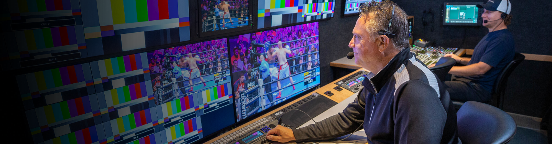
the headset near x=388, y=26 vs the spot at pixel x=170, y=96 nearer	The headset near x=388, y=26.
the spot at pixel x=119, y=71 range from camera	1.8 m.
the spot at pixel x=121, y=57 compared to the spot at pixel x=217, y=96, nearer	The spot at pixel x=121, y=57.
